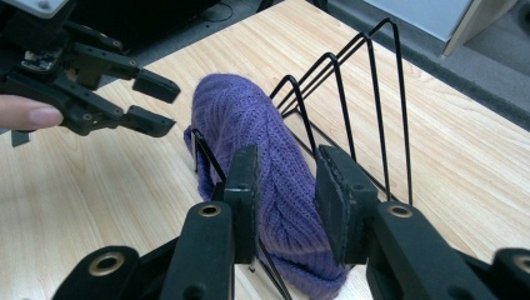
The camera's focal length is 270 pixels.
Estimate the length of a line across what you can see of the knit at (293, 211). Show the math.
Real span ≈ 17.9 cm
Opposite edges: (200, 82), (344, 282)
Apparent span = √((344 - 200)² + (282 - 82)²) = 246 px
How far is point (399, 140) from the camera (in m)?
0.34
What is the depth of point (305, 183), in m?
0.14
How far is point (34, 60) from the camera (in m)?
0.18
